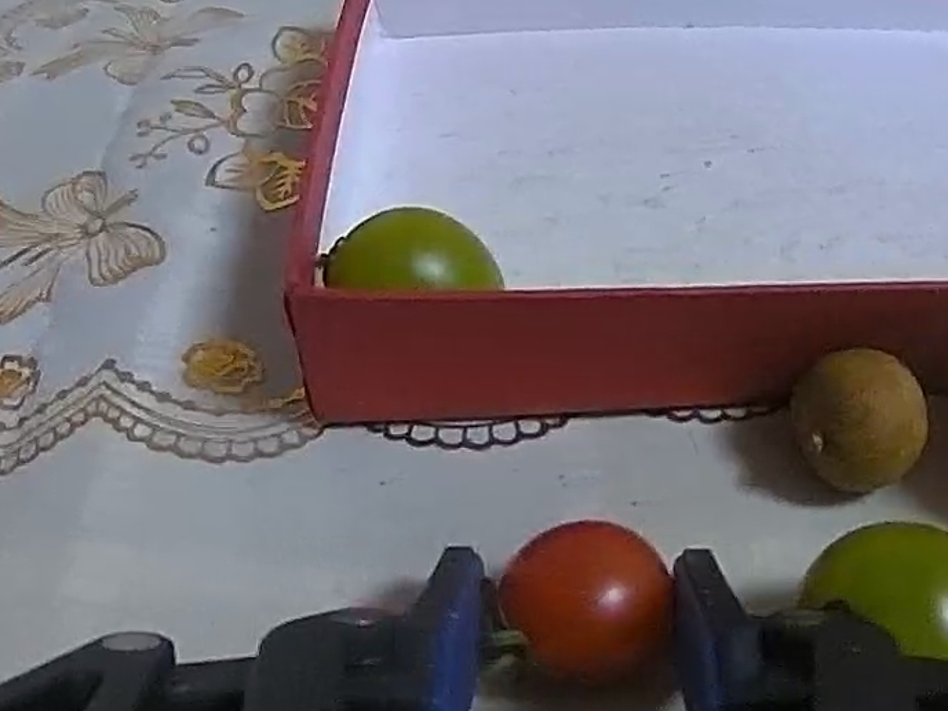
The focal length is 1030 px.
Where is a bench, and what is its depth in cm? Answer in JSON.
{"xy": [59, 527], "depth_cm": 17.5}
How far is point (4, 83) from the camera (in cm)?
31.6
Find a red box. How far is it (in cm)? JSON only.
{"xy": [888, 317], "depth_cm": 19.0}
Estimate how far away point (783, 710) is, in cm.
9.8
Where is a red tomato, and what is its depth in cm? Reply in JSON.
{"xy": [586, 598], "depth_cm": 13.6}
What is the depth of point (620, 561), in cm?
13.9
